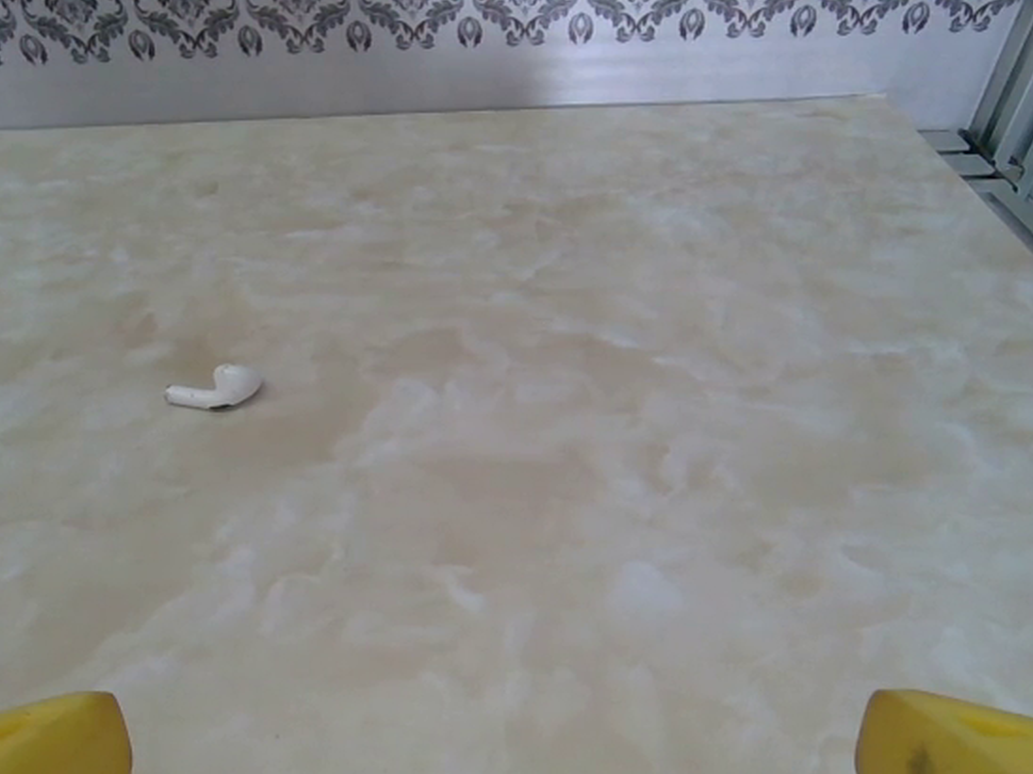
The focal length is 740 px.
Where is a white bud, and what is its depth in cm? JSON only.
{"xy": [221, 392], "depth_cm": 25.6}
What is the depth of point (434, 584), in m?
0.20
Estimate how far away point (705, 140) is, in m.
0.39
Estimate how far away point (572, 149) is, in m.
0.39
